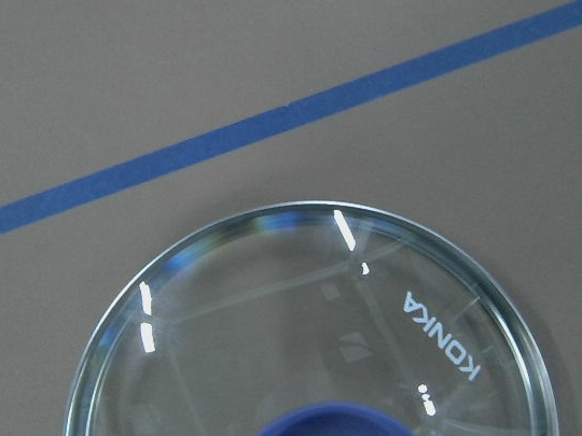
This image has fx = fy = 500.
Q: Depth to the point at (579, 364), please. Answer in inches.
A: 7.7 in.
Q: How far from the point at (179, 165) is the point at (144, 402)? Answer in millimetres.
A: 92 mm.
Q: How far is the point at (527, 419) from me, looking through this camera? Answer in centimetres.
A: 19.0 cm.
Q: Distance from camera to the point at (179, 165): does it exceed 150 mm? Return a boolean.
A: True
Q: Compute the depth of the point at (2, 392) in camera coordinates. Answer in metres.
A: 0.191 m.
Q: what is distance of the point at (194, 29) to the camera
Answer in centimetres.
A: 19.8 cm.
